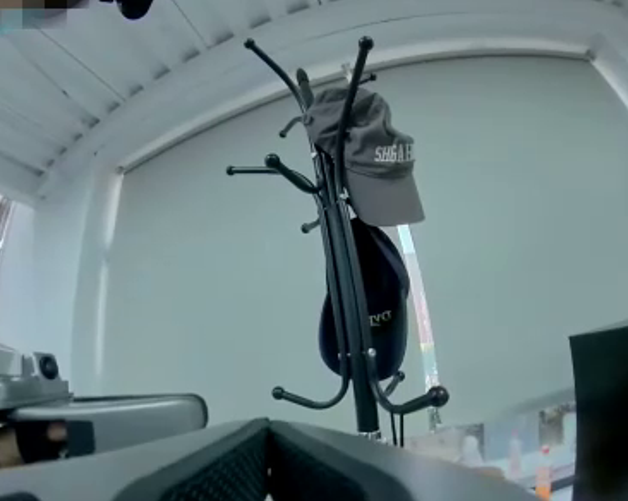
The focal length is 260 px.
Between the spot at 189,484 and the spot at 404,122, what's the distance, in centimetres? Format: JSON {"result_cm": 147.5}
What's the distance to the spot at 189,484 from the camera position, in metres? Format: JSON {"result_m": 0.047}
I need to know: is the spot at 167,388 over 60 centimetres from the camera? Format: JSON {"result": true}
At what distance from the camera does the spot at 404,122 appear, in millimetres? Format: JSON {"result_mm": 1252}
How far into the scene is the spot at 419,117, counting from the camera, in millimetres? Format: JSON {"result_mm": 1246}
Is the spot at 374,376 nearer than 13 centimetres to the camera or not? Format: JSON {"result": false}
